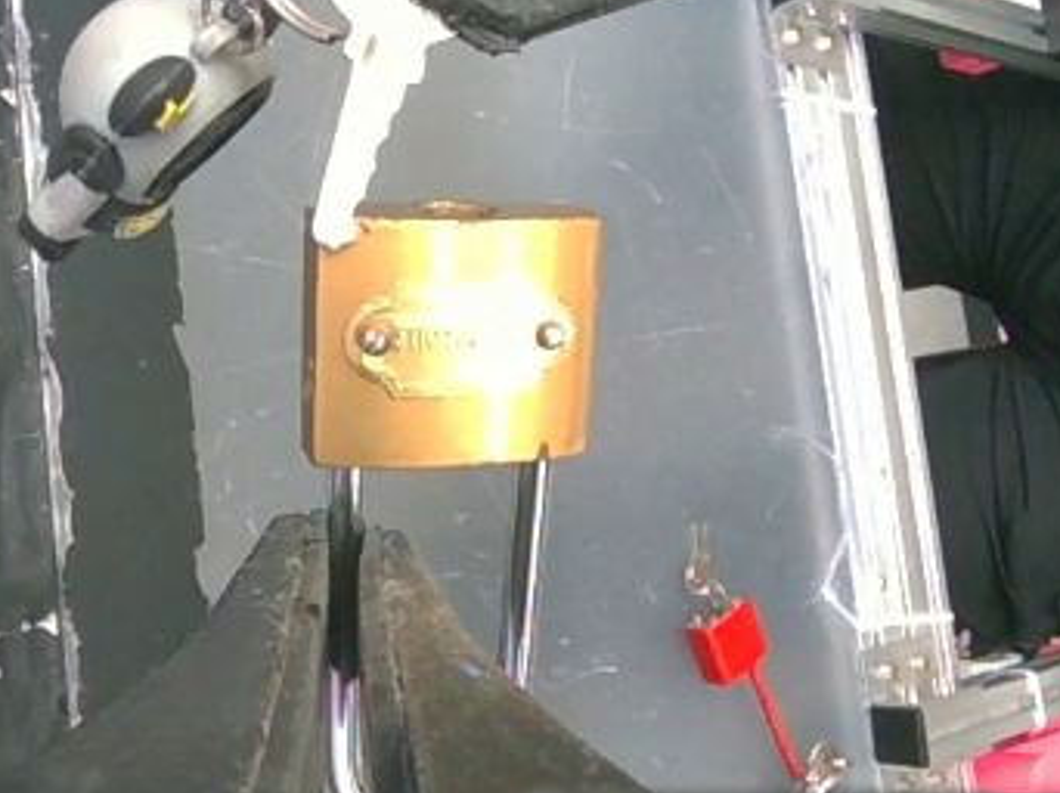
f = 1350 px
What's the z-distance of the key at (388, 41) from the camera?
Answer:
5.0 inches
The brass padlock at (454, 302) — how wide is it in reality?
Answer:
1.1 inches
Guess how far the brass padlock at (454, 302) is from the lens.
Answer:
5.1 inches
